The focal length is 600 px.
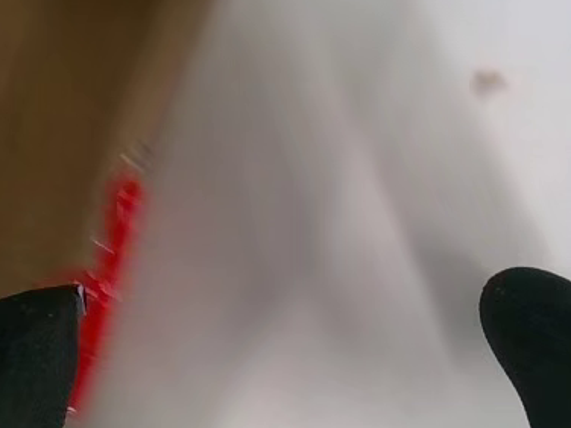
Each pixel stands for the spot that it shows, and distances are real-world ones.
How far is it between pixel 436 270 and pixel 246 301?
3.9 cm

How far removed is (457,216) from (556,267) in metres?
0.02

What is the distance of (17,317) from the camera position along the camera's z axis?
0.08 m

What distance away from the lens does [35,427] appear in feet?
0.25

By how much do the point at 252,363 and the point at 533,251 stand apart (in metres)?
0.06

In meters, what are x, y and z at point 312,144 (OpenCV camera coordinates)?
(0.005, -0.014, 0.126)

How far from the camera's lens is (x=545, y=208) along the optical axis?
4.47 inches

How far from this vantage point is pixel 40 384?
7.7cm

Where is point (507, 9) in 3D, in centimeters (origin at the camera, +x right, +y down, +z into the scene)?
(4.3, -4.0, 12.0)

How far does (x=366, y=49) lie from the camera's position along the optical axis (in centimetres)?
12.6

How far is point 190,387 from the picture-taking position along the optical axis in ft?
0.41

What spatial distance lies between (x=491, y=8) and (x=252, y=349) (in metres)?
0.08

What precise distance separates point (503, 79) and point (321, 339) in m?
0.06

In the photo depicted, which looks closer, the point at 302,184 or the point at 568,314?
the point at 568,314

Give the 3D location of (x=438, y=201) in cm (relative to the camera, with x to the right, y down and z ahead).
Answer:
(3.0, -0.3, 11.9)

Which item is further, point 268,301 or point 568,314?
point 268,301

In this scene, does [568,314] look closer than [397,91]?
Yes

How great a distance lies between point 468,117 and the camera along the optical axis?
0.12 m

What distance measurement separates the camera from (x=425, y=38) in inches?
4.86

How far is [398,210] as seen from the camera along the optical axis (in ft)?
0.40
